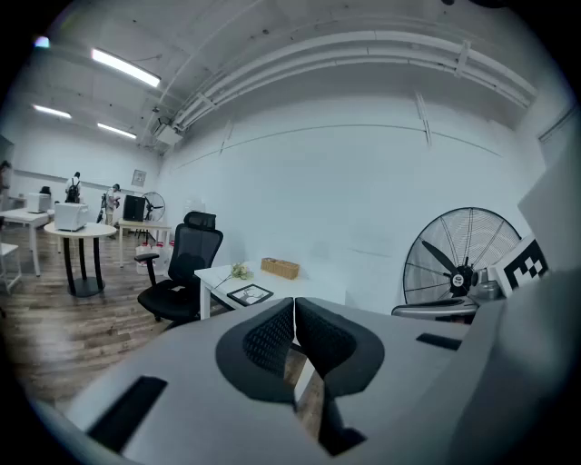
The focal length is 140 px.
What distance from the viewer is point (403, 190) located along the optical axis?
0.806 meters

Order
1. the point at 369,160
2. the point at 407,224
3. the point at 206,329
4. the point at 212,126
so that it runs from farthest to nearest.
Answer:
the point at 212,126
the point at 369,160
the point at 407,224
the point at 206,329

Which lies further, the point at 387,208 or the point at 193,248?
the point at 193,248

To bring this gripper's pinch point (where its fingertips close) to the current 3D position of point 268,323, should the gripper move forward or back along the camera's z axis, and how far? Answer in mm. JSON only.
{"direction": "back", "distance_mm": 37}

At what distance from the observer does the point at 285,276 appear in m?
1.005

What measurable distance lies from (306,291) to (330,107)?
1.696m

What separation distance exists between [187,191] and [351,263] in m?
2.817

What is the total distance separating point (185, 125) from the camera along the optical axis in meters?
1.828

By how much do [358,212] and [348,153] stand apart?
0.520 m

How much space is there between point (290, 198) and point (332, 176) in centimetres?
40.3

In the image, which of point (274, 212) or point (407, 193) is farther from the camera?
point (274, 212)

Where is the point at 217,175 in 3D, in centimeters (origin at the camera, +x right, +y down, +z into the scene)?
(-105.1, -77.5, 173.4)

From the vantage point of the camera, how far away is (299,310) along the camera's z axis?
0.317 feet

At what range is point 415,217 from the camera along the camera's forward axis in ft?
2.492

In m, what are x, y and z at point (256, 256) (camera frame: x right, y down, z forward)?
(-0.346, 0.260, 1.314)

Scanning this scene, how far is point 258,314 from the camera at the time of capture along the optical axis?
78 mm

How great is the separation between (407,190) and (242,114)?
232.5 cm

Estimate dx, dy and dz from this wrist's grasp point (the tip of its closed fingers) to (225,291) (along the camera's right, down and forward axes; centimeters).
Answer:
(-34.4, 26.2, 51.6)

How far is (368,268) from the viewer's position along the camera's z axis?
2.909ft

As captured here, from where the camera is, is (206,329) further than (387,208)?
No

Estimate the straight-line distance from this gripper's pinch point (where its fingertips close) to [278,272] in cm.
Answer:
96.7

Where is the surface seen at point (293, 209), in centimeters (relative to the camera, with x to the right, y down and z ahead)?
(1.9, -18.3, 118.4)

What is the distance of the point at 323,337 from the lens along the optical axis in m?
0.073

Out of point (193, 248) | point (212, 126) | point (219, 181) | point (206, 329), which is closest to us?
point (206, 329)

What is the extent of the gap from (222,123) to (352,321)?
9.515 ft

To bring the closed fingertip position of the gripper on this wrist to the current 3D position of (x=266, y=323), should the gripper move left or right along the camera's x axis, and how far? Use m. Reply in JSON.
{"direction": "left", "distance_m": 0.023}

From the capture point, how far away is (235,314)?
0.076 metres
